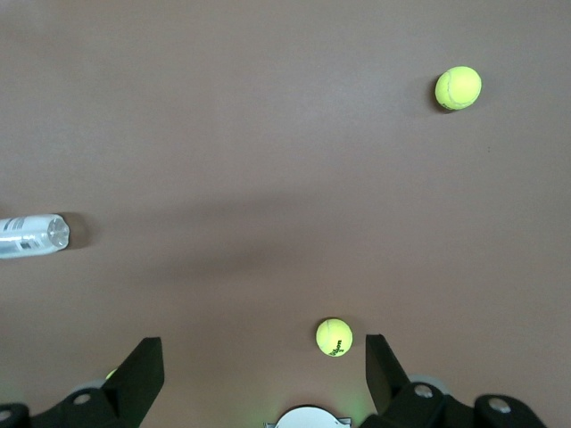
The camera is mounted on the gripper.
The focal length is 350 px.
Q: How far away does the point at (215,74) sit from the point where this was shot (inches)? Just the number.
A: 23.6
Q: Pick the farther one: the point at (512,380) or the point at (38,247).
A: point at (512,380)
Q: distance camera the point at (443,334)
Give it in inches. Just the number.
A: 27.2
Q: Tell me how far into the scene the point at (199,125) sits, measured from the camera. Give it in inches. Just the number.
A: 24.3
